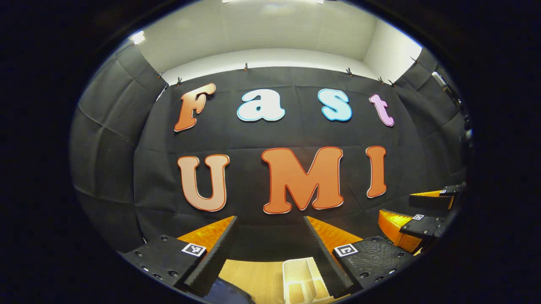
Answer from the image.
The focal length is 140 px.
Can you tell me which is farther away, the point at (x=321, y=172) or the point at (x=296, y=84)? Of the point at (x=321, y=172) and the point at (x=296, y=84), the more remote from the camera is the point at (x=296, y=84).
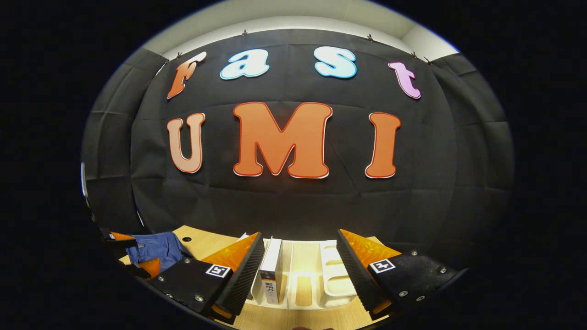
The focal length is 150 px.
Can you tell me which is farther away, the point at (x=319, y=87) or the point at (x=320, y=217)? Of the point at (x=319, y=87) and the point at (x=320, y=217), the more remote from the camera is the point at (x=320, y=217).
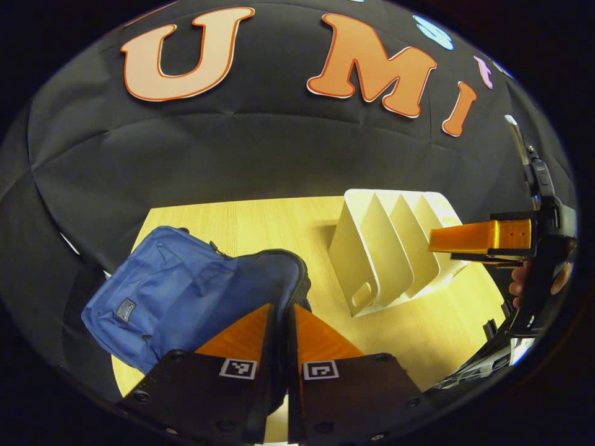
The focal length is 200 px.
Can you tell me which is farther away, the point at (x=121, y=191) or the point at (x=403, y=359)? Of the point at (x=121, y=191) and the point at (x=403, y=359), the more remote from the camera is the point at (x=121, y=191).
